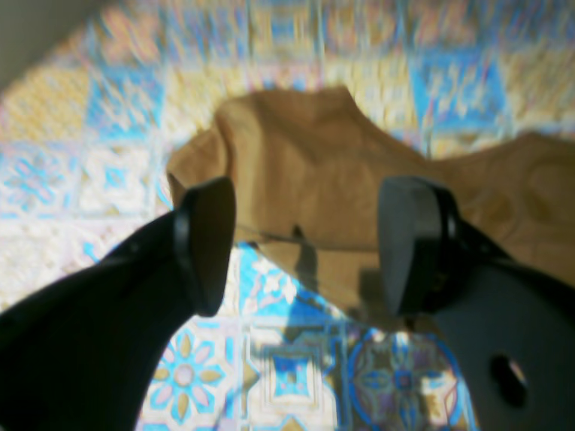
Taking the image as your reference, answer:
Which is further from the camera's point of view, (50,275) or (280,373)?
(50,275)

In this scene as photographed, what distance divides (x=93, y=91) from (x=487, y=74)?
0.444 m

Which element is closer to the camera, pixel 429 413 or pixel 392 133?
pixel 429 413

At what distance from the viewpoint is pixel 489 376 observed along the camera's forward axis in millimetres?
66

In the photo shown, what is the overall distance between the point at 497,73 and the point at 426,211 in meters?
0.355

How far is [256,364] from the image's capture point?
26.9 cm

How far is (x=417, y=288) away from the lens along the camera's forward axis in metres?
0.080

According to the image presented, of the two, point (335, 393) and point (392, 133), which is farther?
point (392, 133)

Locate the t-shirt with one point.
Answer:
(311, 156)

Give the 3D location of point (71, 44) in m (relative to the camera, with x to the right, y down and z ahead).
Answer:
(-0.266, -0.212, 0.428)

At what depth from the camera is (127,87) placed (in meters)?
0.391

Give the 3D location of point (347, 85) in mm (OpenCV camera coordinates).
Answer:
(67, -144, 355)

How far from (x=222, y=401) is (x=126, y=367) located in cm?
22.8

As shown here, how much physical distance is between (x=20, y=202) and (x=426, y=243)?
0.425 meters

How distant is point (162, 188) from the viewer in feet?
1.112

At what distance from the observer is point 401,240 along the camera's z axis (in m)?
0.086

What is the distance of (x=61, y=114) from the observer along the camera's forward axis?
393 mm

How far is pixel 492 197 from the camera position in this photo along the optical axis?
27.2 cm
